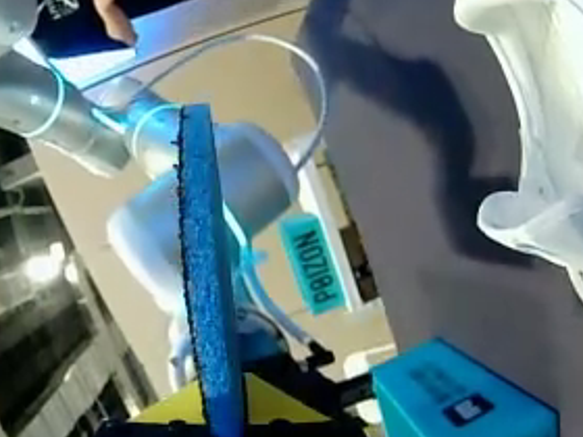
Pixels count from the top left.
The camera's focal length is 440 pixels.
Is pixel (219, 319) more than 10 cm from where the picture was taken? No.
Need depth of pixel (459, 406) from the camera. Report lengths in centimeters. 51.1 cm.
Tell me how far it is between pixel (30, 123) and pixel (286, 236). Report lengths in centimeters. 138.6 cm.
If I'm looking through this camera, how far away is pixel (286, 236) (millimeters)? 1838 mm.
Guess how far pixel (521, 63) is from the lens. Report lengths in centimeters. 21.6 cm.
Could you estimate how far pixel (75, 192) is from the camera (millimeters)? 2067 mm.
